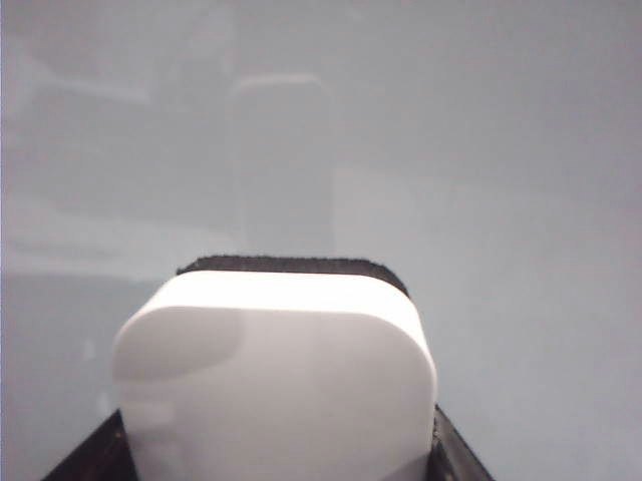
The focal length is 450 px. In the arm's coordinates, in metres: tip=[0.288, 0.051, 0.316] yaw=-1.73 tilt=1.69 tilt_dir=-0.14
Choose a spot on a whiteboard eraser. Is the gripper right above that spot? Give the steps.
Whiteboard eraser: pixel (276, 381)
Spot straight below the gripper: (284, 416)
Offset right in the picture ≈ -0.003 m
Offset up in the picture ≈ -0.006 m, ignoring height (the point only appears above the landing spot because of the viewpoint)
Picture right, in the arm's axes = (cos(yaw), sin(yaw)) = (cos(-1.73), sin(-1.73)) = (-0.159, -0.987)
Picture up, in the arm's axes = (-sin(yaw), cos(yaw)) = (0.987, -0.159)
Move = offset right × picture right + offset up × picture up = -0.003 × (-0.159, -0.987) + (-0.006) × (0.987, -0.159) = (-0.005, 0.004) m
New position = tip + move = (0.288, 0.051) + (-0.005, 0.004) = (0.283, 0.055) m
Length of the move = √((-0.005)² + 0.004²) = 0.006 m
Lined up (within 0.02 m)? 0.006 < 0.02, so yes
